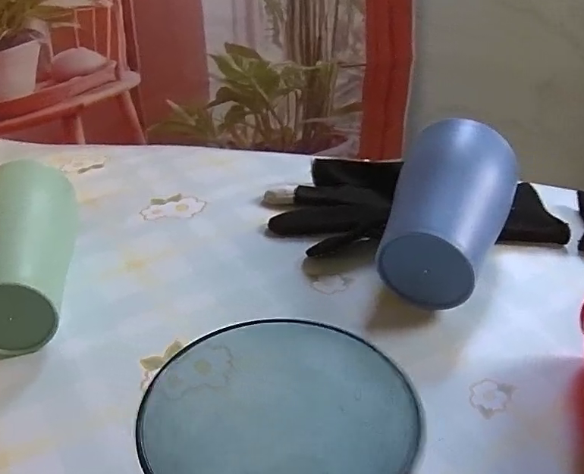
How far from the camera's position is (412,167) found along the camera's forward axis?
30.9 centimetres

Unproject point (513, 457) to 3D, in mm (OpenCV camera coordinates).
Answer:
(92, 87, 206)

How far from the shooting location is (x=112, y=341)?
0.272 metres

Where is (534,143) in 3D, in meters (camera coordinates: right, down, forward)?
(0.571, -0.247, 1.258)

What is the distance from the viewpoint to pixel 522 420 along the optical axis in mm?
222

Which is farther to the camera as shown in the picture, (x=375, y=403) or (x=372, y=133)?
(x=372, y=133)

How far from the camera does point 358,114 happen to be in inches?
39.77

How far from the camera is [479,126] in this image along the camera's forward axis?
31.0cm

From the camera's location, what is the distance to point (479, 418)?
0.224m

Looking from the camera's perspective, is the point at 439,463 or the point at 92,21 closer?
the point at 439,463

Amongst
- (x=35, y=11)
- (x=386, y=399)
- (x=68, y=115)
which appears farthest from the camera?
(x=68, y=115)

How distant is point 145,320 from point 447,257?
15.5cm

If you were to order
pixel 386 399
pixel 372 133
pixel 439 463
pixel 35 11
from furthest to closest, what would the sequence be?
pixel 372 133, pixel 35 11, pixel 439 463, pixel 386 399

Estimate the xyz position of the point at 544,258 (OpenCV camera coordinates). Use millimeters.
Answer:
(156, 8, 327)

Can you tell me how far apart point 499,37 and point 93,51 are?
84.1 centimetres

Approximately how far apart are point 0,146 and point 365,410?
0.543 metres

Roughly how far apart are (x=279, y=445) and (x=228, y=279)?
6.88 inches

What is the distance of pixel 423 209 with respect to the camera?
0.896 ft

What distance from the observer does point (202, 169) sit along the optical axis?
1.432 ft

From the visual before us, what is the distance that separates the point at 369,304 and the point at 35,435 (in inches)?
7.00

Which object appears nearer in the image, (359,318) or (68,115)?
(359,318)

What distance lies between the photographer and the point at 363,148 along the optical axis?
3.447ft

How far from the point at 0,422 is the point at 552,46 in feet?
4.152
